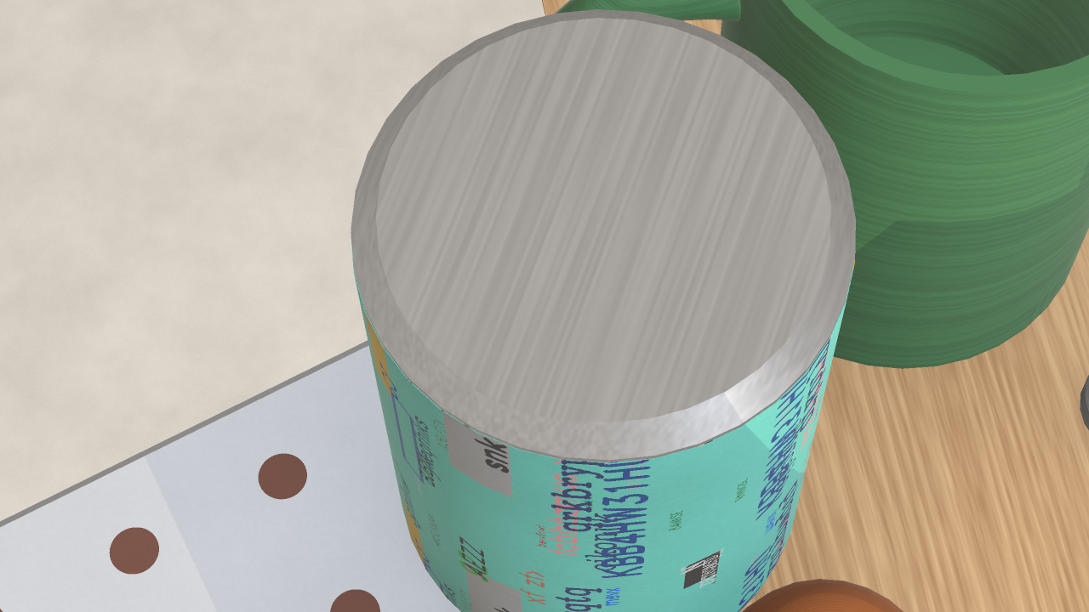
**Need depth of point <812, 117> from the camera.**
34.5 centimeters.

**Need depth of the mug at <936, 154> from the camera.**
36.8 centimeters.

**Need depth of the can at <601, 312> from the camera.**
32.9 centimeters.

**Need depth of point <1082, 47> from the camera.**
43.4 centimeters.

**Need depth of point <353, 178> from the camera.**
132.4 centimeters.

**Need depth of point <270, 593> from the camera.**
42.9 centimeters.

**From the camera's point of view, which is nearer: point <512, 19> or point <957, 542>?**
Point <957, 542>.

